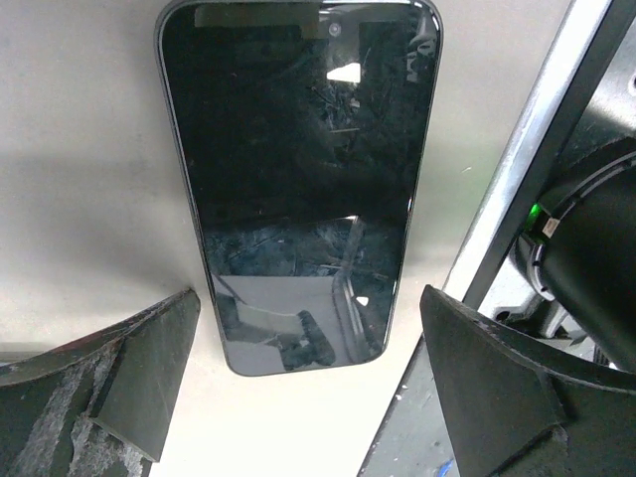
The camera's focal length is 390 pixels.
From the viewpoint of this photo, the surface at (569,433) is 6.4 cm away.
Along the camera's viewing axis, the surface at (405,89) is 10.8 cm out.
The surface at (480,167) appears at a camera distance of 13.6 cm.
Judging by eye, the surface at (236,403) is 19.7 cm from the camera.
Of the surface at (561,211) and the surface at (185,66), the one nearer the lens is the surface at (185,66).
From the lens, the surface at (127,238) is about 13.0 cm away.
Between the surface at (185,66) and the surface at (480,167), the distance is 10.0 cm.
distance from the surface at (236,403) to the surface at (405,89) is roughly 16.7 cm
